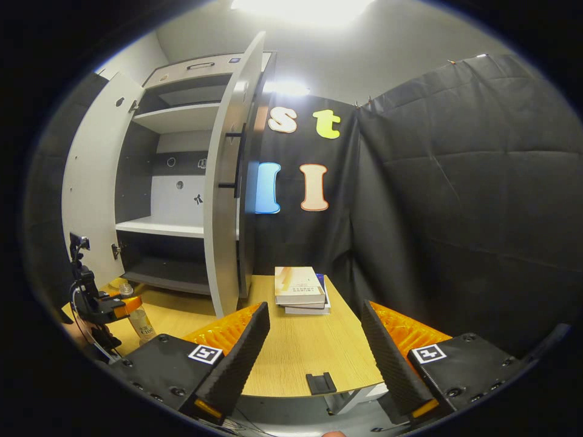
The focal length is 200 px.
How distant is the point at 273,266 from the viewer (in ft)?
3.487

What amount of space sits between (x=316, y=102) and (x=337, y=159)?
544 mm

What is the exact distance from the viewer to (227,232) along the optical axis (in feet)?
1.291

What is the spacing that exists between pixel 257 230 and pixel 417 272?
82.4cm

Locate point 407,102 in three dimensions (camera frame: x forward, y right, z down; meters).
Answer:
(0.716, 0.600, -0.723)

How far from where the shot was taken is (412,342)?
7.0cm

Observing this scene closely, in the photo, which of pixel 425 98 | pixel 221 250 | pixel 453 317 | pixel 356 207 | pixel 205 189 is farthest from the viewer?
pixel 356 207

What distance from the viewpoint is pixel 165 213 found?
763 mm

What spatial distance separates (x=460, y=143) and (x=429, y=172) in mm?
211

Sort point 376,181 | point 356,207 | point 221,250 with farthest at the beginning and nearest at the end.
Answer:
point 356,207, point 376,181, point 221,250

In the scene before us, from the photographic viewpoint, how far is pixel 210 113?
1.851ft

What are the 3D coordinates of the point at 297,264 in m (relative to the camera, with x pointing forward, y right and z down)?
(1.102, 0.031, 0.305)

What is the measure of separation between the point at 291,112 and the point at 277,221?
82.9cm

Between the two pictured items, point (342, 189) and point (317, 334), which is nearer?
point (317, 334)

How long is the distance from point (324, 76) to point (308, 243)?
2.076 metres

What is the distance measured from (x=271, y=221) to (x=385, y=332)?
0.980 metres

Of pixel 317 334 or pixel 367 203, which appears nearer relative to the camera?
pixel 317 334

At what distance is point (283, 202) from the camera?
1.074 m

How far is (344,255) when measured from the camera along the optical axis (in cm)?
113.9

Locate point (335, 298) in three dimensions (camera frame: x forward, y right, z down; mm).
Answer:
(761, 186, 398)

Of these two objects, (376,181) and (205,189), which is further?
(376,181)

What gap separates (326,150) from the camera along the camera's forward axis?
1.170 metres

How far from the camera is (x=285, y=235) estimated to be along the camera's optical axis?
1075 mm
